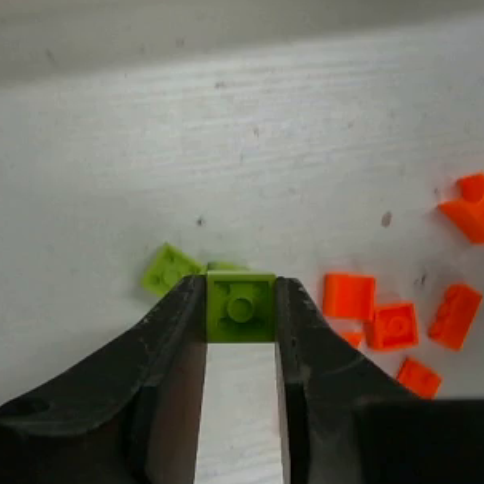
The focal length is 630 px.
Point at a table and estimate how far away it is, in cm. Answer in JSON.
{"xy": [0, 166], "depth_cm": 19.7}
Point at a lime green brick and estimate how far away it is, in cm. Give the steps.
Position in the image: (242, 307)
Edges: (241, 270), (241, 341)
Size in the image = 341 − 270 = 71 px
Physical size ≈ 1.6 cm
Depth = focal length × physical size ÷ size in the image = 630 × 1.6 ÷ 71 = 14.2 cm
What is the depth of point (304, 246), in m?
0.224
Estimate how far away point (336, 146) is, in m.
0.231
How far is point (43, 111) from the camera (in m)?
0.202
